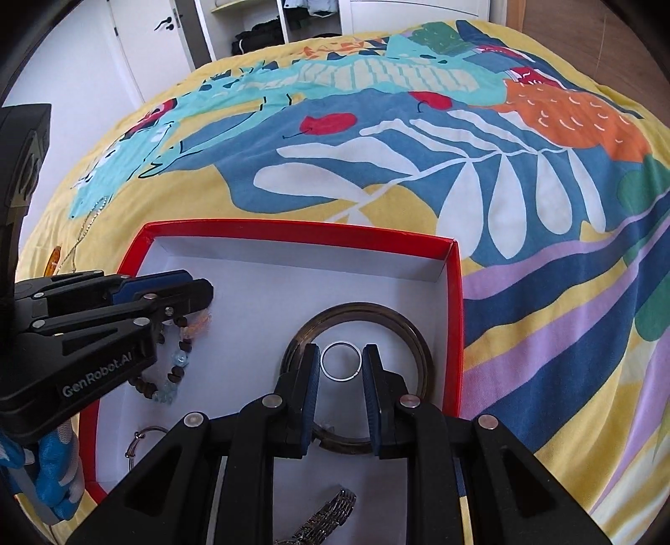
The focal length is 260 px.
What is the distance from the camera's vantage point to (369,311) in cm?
13.1

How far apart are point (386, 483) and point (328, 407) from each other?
0.164ft

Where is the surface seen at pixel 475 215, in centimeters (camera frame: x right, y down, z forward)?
(9.6, -5.0, 16.2)

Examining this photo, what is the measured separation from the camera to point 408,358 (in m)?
0.126

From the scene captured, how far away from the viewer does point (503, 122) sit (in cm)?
22.0

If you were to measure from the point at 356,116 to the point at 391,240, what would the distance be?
19.9 centimetres

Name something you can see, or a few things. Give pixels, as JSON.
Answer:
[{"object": "wardrobe", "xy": [268, 25]}, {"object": "thin metal bangle", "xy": [141, 435]}, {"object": "amber bangle", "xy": [412, 334]}, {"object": "watch", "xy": [330, 513]}, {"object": "thin silver ring", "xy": [341, 361]}]

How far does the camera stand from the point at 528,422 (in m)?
0.092

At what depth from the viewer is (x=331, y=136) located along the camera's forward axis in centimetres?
22.2

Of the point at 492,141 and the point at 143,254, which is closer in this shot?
the point at 143,254

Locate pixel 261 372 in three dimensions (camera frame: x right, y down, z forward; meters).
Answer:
(-0.043, 0.047, 0.130)

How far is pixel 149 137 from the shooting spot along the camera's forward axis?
0.347 metres

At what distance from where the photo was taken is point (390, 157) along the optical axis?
181 millimetres

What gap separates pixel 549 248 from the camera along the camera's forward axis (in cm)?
13.2

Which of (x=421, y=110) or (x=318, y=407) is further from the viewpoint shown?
(x=421, y=110)

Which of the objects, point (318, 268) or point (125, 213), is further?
point (125, 213)

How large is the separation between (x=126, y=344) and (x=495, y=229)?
21.3cm

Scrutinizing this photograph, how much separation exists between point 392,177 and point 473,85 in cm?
32.1
